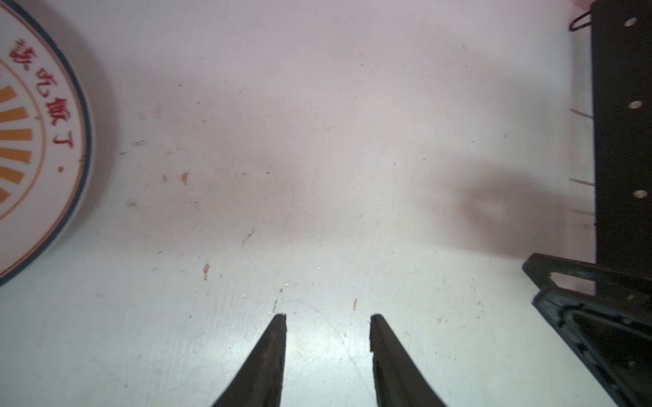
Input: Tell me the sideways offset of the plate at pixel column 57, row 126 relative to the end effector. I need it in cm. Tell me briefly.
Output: Something like 15.9 cm left.
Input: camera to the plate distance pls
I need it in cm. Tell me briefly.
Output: 13.4 cm or so.
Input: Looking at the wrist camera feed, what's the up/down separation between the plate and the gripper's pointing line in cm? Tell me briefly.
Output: Estimate: 6.4 cm up.
